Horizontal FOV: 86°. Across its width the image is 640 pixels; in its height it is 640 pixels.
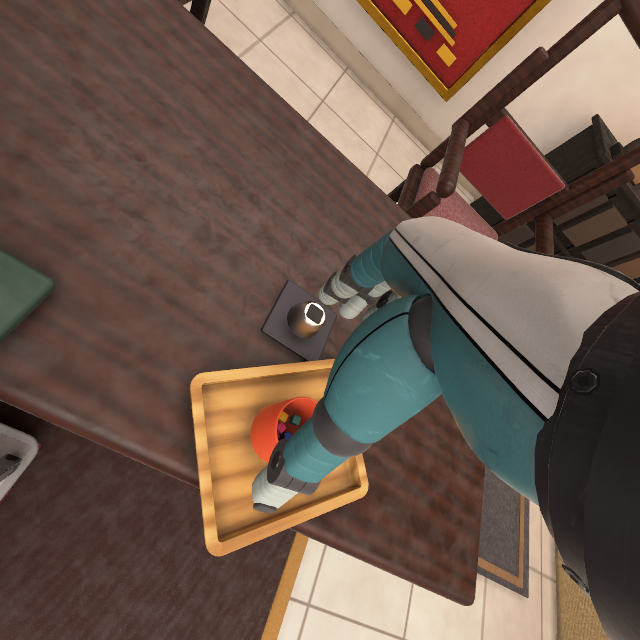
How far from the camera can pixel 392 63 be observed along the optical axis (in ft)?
8.11

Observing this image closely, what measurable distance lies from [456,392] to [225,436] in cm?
51.5

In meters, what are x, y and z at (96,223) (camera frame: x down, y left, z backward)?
(-0.148, 0.342, -0.527)

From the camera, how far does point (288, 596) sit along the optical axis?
120.7 centimetres

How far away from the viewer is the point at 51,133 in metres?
0.53

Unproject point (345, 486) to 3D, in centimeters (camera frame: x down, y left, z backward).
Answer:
(29.7, -4.5, -61.3)

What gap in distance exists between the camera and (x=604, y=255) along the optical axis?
243.4 cm

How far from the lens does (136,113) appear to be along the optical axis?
62.2cm

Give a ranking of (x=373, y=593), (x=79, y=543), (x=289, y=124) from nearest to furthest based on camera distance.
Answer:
(x=289, y=124)
(x=79, y=543)
(x=373, y=593)

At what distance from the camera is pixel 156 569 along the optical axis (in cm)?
104.0

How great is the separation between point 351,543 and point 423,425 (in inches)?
11.47

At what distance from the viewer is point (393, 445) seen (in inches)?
27.76

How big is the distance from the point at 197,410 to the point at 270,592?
106.6 centimetres

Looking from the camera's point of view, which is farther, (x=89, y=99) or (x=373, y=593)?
(x=373, y=593)

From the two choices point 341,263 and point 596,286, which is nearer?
point 596,286

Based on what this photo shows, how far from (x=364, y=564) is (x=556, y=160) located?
268.9 centimetres

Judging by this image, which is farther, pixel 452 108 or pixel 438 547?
pixel 452 108

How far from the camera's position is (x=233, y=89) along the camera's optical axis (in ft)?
2.53

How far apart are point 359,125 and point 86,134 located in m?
2.24

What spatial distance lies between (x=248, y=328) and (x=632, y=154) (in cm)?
169.6

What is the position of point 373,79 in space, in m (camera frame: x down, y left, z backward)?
(-1.805, -0.402, -2.581)

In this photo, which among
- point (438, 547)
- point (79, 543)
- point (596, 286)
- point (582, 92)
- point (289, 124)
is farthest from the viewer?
point (582, 92)

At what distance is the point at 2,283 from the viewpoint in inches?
16.56
